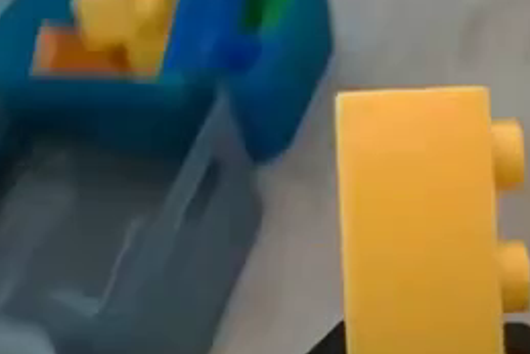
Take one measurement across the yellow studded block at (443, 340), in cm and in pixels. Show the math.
Real size ≈ 1.9 cm
Edges: (348, 345), (502, 337)
Size in the image = √((502 − 348)² + (345 − 337)²) = 154 px
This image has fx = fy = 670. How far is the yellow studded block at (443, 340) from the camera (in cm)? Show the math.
Distance = focal length × real size ÷ size in the image = 670 × 1.9 ÷ 154 = 8.3 cm
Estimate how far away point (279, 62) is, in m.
0.323
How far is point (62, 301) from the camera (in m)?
0.336
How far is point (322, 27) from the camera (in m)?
0.376
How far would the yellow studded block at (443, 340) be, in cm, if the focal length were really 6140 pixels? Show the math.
Distance = focal length × real size ÷ size in the image = 6140 × 1.9 ÷ 154 = 75.8 cm
